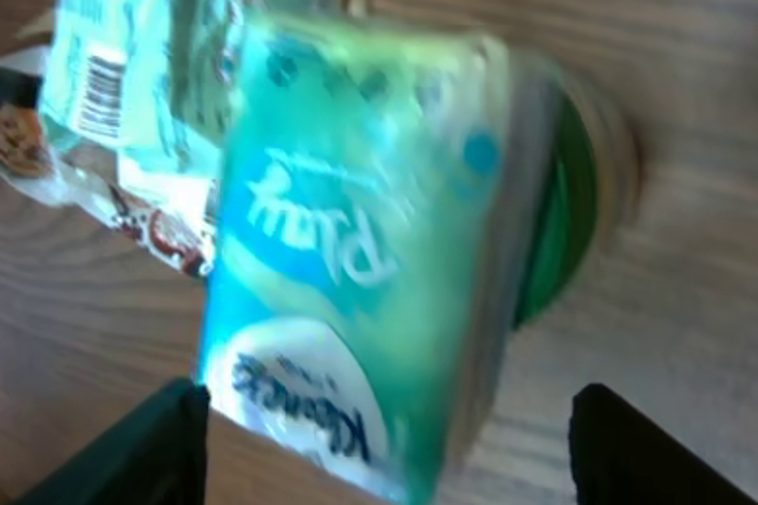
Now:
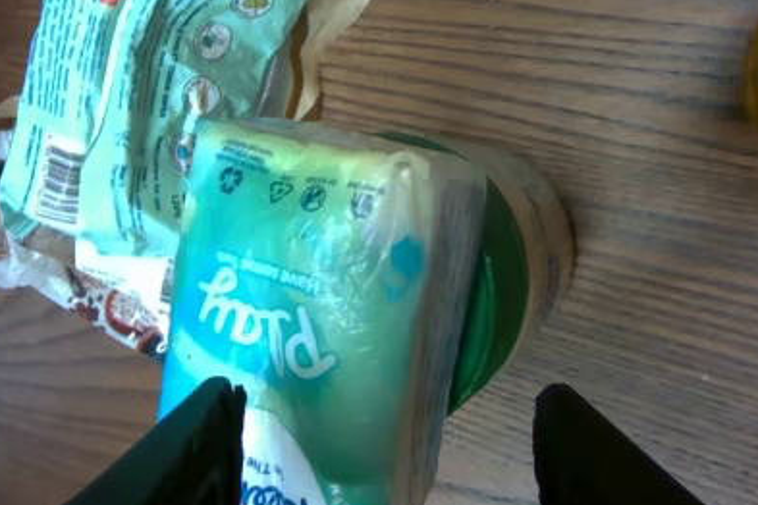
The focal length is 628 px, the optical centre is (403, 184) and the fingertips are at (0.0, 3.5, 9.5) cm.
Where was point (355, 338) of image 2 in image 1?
[419, 241]
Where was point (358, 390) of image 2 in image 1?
[422, 298]
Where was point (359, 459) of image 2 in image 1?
[420, 372]
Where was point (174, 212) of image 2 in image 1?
[217, 127]
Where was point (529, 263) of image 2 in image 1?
[598, 182]
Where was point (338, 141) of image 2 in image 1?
[402, 26]
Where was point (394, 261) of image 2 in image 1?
[465, 155]
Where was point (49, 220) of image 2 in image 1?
[91, 134]
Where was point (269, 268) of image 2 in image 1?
[324, 165]
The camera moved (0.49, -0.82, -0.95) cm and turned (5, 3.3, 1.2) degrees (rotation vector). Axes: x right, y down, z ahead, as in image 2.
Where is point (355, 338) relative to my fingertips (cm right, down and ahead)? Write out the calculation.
Same point in image 1: (419, 241)
Lens distortion: small
Without the rotation = (419, 241) rotated by (-5, -3.3, -1.2) degrees = (385, 297)
Shift in y = 297 - 338 = -41 px
Pixels from centre = 297 - 184 = 113 px
Depth = (focal length * move down - pixels from centre * move ahead) / shift = (628 * (-0.82) - 113 * (-0.95)) / (-41) = (-514.96 - (-107.35)) / (-41) = -407.61 / (-41) = 9.9 cm
Right of the camera = (x - centre x) * depth / focal length = (355 - 403) * 9.9 / 628 = -0.8 cm
Down from the camera = (y - centre y) * depth / focal length = (338 - 184) * 9.9 / 628 = 2.4 cm
Offset = (right, down, depth) - fingertips = (-0.8, 2.4, 9.9) - (0.0, 3.5, 9.5) = (-0.8, -1.1, 0.4) cm
Between the fingers? maybe
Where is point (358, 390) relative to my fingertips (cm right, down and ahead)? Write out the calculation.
Same point in image 1: (422, 298)
Lens distortion: small
Without the rotation = (422, 298) rotated by (-5, -3.3, -1.2) degrees = (389, 356)
Shift in y = 356 - 390 = -34 px
Pixels from centre = 356 - 184 = 172 px
Depth = (focal length * move down - pixels from centre * move ahead) / shift = (628 * (-0.82) - 172 * (-0.95)) / (-34) = (-514.96 - (-163.4)) / (-34) = -351.56 / (-34) = 10.3 cm
Right of the camera = (x - centre x) * depth / focal length = (358 - 403) * 10.3 / 628 = -0.7 cm
Down from the camera = (y - centre y) * depth / focal length = (390 - 184) * 10.3 / 628 = 3.4 cm
Offset = (right, down, depth) - fingertips = (-0.7, 3.4, 10.3) - (0.0, 3.5, 9.5) = (-0.7, -0.1, 0.8) cm
Between the fingers? maybe
